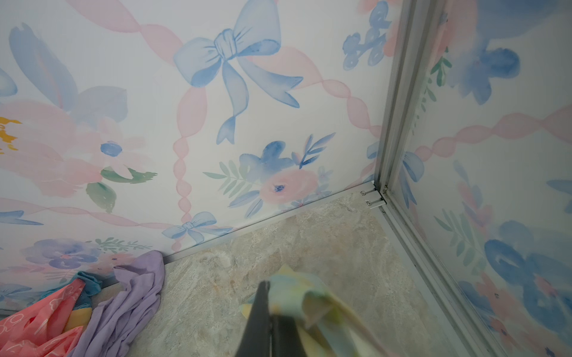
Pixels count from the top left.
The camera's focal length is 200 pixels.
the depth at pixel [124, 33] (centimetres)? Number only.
22.9
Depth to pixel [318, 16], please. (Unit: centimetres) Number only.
25.3
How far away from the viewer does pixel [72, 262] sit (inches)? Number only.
20.7
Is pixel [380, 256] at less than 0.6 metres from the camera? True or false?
True
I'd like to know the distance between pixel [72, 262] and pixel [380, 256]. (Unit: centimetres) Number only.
76.0
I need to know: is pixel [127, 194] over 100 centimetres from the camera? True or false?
False
